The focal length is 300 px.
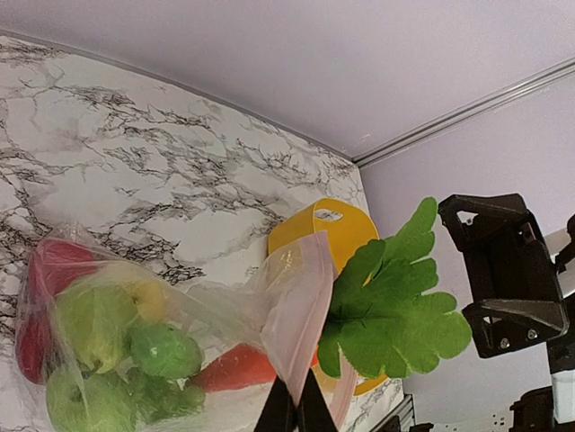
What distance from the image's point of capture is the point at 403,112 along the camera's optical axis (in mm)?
706

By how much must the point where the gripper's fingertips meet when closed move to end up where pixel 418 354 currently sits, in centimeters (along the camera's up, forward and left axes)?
(-0.4, 2.2, -5.3)

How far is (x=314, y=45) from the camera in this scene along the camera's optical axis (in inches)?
18.48

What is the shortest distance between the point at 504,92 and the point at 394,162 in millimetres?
394

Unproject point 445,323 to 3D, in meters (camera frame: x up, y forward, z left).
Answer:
(-0.045, 0.119, -0.068)

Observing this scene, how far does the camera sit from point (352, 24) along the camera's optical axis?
1.420ft

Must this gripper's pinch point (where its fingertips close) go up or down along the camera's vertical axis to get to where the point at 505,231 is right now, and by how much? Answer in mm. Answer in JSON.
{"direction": "up", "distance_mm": 46}

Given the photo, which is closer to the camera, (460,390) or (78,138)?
(78,138)

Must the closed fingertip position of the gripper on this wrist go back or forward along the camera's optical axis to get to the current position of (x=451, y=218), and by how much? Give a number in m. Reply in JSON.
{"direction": "forward", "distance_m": 0.094}

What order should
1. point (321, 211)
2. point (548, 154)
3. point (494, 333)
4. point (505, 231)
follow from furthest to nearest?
point (548, 154)
point (321, 211)
point (505, 231)
point (494, 333)

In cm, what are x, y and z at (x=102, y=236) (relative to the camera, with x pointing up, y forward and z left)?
(-1.7, 31.2, 22.6)

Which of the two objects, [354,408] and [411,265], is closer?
[411,265]

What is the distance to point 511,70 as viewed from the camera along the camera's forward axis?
556mm

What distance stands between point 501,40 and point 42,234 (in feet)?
2.793

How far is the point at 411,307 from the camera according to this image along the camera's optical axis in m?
0.125

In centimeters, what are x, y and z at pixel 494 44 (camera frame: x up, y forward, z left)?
(38.0, 47.5, -43.2)

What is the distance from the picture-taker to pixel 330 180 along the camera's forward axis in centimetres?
74.3

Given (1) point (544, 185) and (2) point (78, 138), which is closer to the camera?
(2) point (78, 138)

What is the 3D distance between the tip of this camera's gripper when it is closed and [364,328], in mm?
46

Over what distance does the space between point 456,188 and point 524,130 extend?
0.834 ft

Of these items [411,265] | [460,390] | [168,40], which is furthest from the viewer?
[460,390]

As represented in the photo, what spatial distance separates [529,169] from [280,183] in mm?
624

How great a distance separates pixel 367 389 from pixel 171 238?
1.216ft

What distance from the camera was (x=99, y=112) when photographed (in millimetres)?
345

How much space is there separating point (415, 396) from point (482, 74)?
874 millimetres

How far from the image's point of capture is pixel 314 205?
0.442 metres

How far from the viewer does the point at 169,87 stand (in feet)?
1.482
